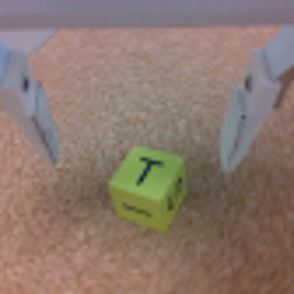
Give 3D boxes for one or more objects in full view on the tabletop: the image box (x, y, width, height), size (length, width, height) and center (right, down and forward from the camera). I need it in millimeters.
yellow-green letter cube: [108, 147, 78, 84]; [36, 35, 34]; [2, 27, 230] mm

